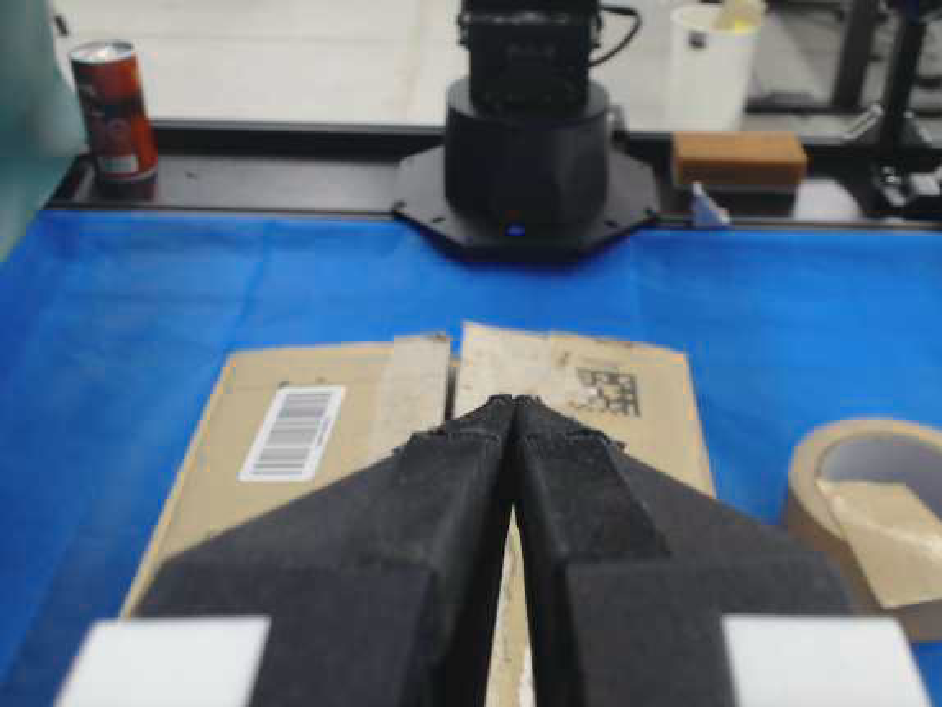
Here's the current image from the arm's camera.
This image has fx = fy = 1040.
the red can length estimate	12.0cm.
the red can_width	4.9cm.
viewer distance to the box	40.7cm.
